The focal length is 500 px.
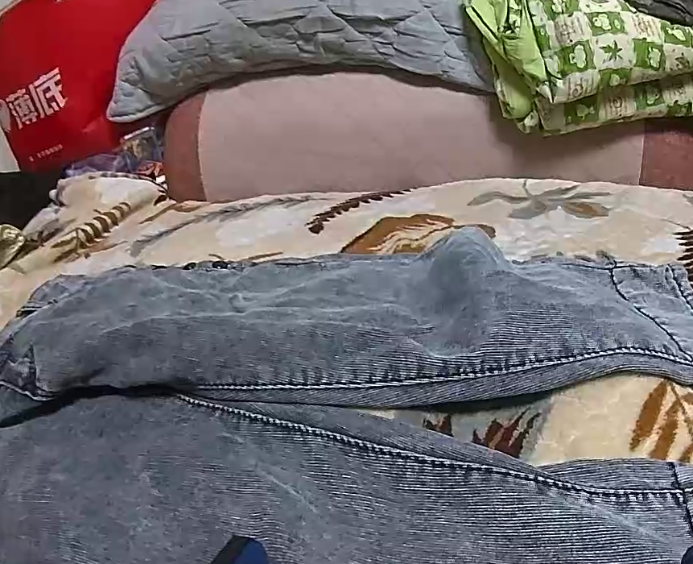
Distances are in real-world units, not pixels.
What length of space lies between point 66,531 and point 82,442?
0.064m

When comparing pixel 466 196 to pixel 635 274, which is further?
pixel 466 196

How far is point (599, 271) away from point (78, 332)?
362mm

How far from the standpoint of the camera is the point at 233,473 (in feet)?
0.702

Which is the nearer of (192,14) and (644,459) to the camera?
(644,459)

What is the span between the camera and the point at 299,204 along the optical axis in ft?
1.890

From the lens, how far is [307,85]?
2.061 ft

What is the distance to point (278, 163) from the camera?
0.653 m

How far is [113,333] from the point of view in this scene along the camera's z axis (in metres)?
0.271

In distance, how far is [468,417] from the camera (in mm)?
228

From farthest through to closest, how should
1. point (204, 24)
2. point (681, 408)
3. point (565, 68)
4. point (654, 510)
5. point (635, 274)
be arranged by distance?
point (204, 24) > point (565, 68) > point (635, 274) > point (681, 408) > point (654, 510)

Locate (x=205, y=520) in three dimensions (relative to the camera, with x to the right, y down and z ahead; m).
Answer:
(-0.065, 0.096, 0.191)

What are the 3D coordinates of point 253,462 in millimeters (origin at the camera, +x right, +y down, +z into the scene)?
(-46, 80, 219)

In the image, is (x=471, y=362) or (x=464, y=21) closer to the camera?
(x=471, y=362)

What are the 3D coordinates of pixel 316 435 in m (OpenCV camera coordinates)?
(-0.015, 0.070, 0.226)

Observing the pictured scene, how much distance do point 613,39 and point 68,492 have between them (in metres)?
0.596

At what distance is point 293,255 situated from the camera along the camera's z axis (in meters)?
0.440

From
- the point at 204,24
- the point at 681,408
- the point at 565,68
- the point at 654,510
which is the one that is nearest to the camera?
the point at 654,510

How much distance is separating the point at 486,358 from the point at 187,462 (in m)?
0.154

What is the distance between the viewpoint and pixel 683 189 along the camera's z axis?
534 millimetres

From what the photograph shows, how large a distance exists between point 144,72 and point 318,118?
288mm

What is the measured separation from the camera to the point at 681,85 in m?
0.467

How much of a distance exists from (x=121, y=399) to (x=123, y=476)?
0.231 feet
